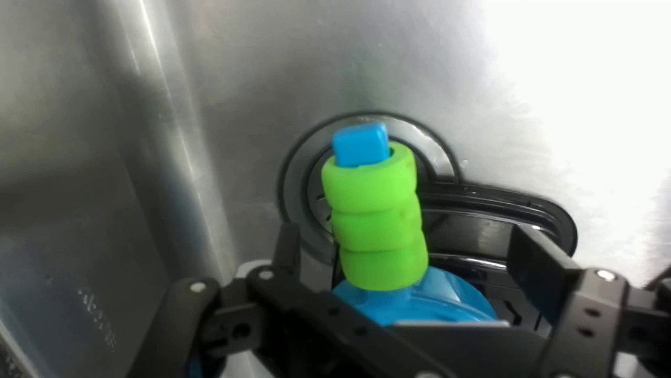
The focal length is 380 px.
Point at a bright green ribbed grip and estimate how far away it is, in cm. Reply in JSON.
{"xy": [369, 190], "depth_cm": 13.1}
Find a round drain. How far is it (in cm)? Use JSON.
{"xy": [306, 208], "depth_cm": 25.2}
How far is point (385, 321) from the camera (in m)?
0.154
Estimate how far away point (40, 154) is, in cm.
15.7
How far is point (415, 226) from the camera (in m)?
0.142
